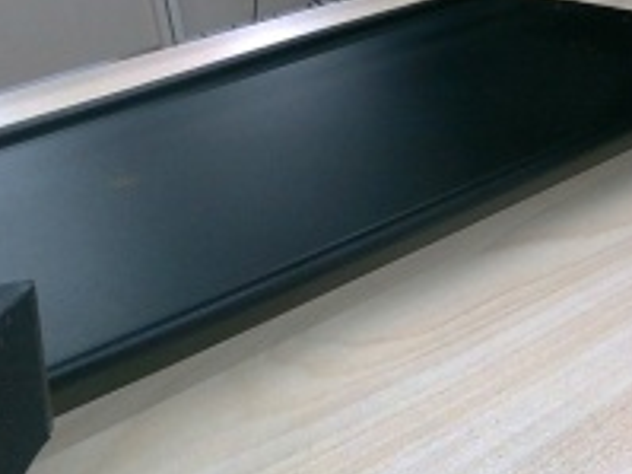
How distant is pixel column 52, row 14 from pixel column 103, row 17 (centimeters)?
10.1

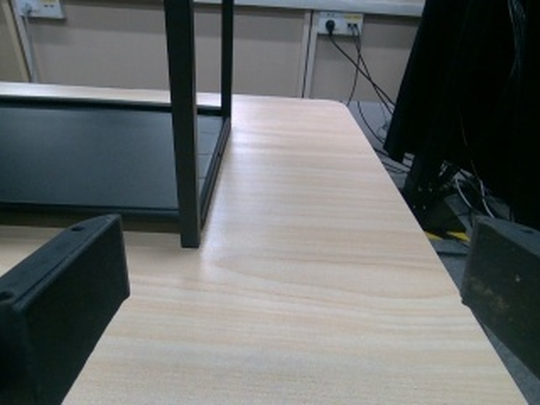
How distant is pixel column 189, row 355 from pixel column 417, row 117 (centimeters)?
124.6

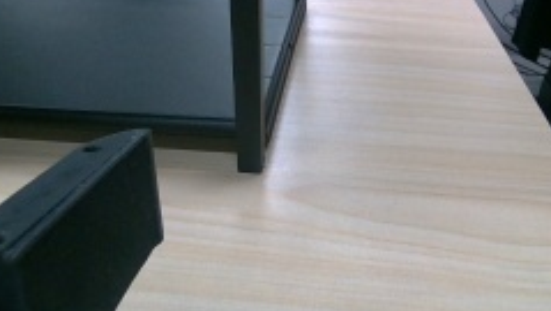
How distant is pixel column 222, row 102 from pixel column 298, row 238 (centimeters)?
7.1

